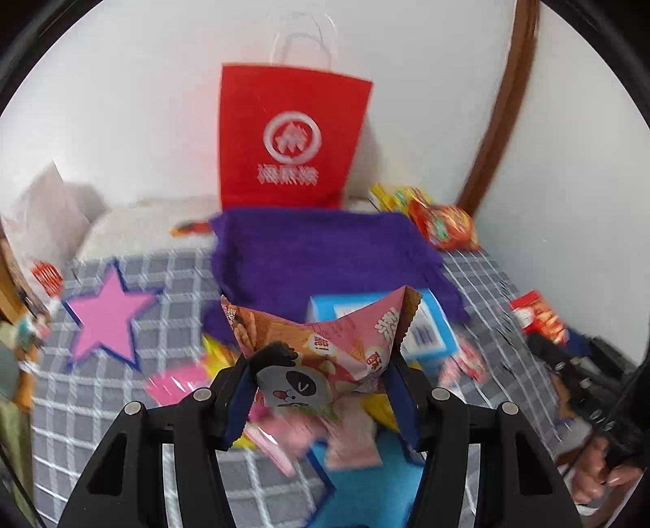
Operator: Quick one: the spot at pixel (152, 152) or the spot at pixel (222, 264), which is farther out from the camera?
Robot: The spot at pixel (152, 152) is further away.
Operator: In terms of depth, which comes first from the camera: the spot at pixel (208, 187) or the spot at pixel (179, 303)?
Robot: It looks like the spot at pixel (179, 303) is nearer.
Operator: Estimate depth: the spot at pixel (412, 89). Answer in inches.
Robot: Maybe 15.9in.
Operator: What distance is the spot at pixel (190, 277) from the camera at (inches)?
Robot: Roughly 12.2in from the viewpoint.
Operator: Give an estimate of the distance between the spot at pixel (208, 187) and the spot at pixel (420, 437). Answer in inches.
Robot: I get 21.1in.
